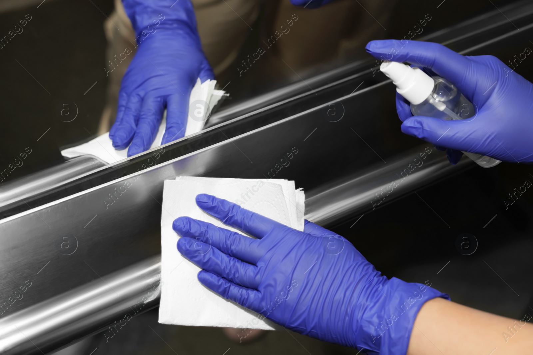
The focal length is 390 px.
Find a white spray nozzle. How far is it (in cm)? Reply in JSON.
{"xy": [409, 81], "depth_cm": 32.9}
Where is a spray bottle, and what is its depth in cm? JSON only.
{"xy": [433, 99], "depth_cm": 36.8}
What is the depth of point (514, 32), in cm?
54.1
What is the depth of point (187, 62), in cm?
52.6
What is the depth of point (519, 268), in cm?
50.1
